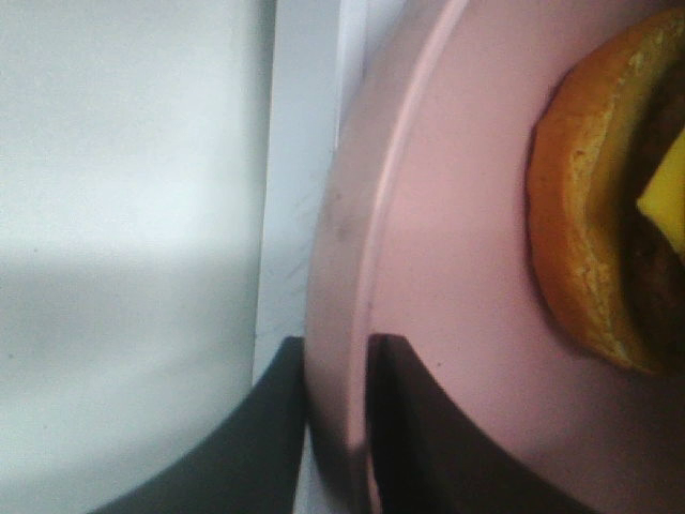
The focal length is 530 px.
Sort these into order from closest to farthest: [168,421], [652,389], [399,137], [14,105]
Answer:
[399,137], [14,105], [168,421], [652,389]

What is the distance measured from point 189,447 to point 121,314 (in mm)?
74

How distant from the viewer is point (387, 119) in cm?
9.5

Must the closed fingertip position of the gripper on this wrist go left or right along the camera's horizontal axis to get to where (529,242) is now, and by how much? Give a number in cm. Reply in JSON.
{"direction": "right", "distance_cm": 5.4}

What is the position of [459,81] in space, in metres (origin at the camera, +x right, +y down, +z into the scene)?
(0.028, -0.038, 0.130)

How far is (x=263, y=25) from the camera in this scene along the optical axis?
0.163 meters

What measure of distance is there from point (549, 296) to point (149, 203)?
4.51 inches

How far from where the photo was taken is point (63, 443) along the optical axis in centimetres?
12.9

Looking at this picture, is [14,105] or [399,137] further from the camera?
[14,105]

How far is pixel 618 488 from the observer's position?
168 mm

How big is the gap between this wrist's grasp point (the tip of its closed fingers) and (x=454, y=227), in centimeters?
4.7

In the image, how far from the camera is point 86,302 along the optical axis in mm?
131

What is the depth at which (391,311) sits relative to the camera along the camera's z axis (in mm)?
125

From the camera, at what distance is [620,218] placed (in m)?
0.145

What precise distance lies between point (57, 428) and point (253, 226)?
0.070 m

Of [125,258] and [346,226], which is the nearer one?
[346,226]

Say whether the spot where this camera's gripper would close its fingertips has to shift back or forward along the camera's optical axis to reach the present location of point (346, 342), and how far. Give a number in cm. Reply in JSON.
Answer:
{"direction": "back", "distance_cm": 2.8}

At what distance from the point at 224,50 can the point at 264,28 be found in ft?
0.060

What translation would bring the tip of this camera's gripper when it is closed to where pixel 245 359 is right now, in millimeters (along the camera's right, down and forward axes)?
(-29, 5, 37)

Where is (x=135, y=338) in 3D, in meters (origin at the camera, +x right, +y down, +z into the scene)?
(-0.054, 0.026, 0.139)

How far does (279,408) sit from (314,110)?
0.071 metres

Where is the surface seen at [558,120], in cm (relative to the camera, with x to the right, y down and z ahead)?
(5.8, -3.2, 14.6)

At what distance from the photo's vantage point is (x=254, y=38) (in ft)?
0.526

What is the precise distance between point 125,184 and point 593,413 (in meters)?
0.156

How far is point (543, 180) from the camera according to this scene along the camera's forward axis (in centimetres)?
14.8

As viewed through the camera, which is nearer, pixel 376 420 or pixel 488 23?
pixel 376 420

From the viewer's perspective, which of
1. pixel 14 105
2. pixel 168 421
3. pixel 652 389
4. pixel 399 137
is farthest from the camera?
pixel 652 389
